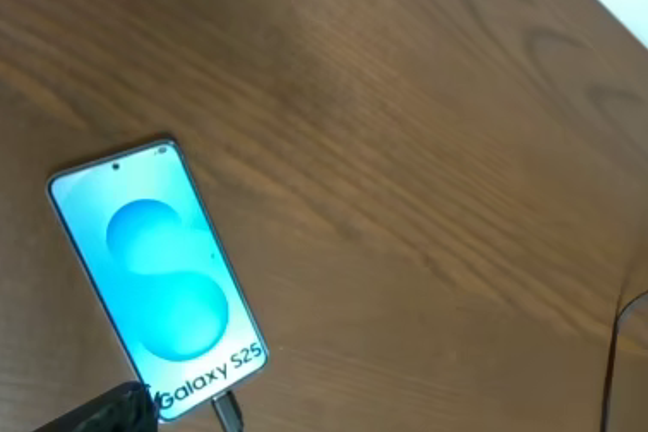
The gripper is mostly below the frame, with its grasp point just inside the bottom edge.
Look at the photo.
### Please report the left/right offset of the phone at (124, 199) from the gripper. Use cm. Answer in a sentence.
With respect to the gripper tips, the lateral displacement of the phone is 15.1cm left.

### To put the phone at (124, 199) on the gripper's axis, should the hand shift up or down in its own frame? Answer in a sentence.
In the tool frame, pointing straight at the phone at (124, 199) requires the gripper to move down.

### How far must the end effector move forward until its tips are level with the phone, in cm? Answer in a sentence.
To be level with the phone, the gripper must still advance 20.1cm.

